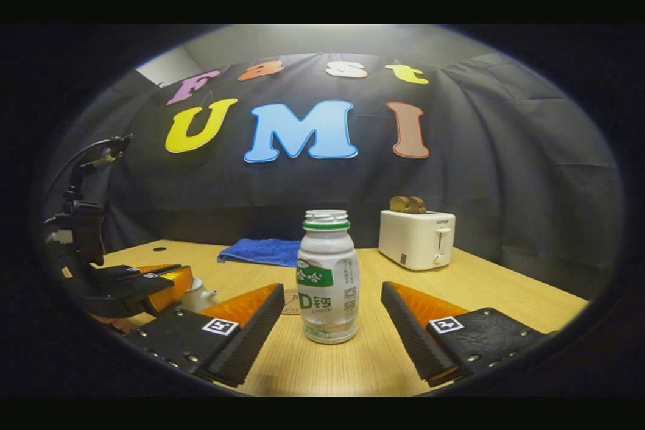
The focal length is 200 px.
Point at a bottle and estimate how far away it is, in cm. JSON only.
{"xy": [326, 270], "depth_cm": 16.1}
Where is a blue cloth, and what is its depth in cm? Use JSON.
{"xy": [272, 251], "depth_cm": 53.0}
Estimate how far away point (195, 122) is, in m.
0.55
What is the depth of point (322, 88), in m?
0.53
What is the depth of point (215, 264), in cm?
45.9
